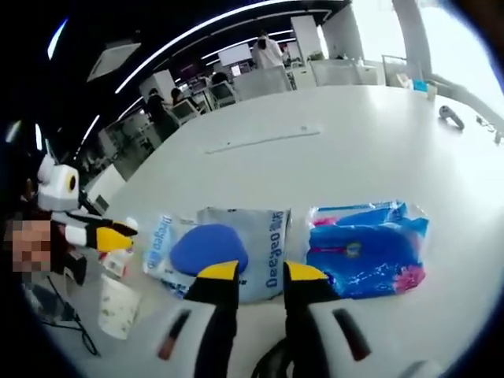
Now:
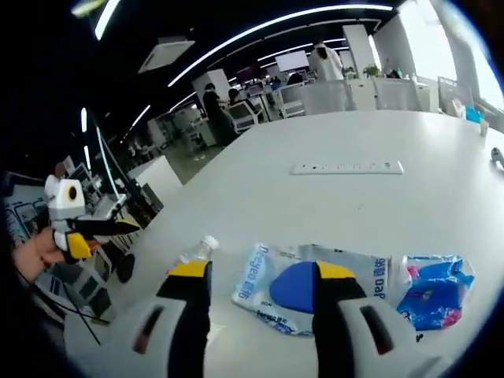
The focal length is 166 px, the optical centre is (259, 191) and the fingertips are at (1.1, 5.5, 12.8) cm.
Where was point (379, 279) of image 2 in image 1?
[275, 233]
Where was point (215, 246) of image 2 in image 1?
[134, 225]
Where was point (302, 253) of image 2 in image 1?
[199, 218]
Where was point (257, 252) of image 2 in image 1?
[161, 223]
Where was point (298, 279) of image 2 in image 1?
[195, 244]
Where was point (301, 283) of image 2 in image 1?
[195, 247]
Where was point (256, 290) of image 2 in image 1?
[161, 259]
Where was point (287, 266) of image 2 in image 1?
[185, 232]
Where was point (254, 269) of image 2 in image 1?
[159, 239]
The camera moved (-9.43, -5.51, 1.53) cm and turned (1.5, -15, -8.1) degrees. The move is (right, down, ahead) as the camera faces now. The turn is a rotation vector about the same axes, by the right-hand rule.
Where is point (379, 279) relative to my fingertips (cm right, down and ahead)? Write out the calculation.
Same point in image 1: (275, 233)
Lens distortion: too large to triangulate
Depth by eye ≈ 14.2 cm
Right of the camera ≈ 14.9 cm
Down from the camera ≈ 10.8 cm
Offset = (right, down, depth) - fingertips = (14.9, 10.8, 14.2) - (1.1, 5.5, 12.8) = (13.8, 5.3, 1.4) cm
Between the fingers? no
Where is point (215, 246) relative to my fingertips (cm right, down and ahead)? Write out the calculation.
Same point in image 1: (134, 225)
Lens distortion: large, but it has little effect on this depth
With the camera's turn undone = (134, 225) rotated by (-1.5, 15, 8.1) degrees = (188, 212)
Parallax in y = 212 - 246 = -34 px
Pixels from centre = 212 - 191 = 21 px
Depth = (focal length · move down - pixels from centre · move ahead) / parallax = (166 · (-5.51) - 21 · 1.53) / (-34) = (-914.66 - 32.13) / (-34) = -946.79 / (-34) = 27.8 cm
Right of the camera ≈ -7.8 cm
Down from the camera ≈ 9.8 cm
Offset = (right, down, depth) - fingertips = (-7.8, 9.8, 27.8) - (1.1, 5.5, 12.8) = (-8.9, 4.3, 15.0) cm
Between the fingers? no
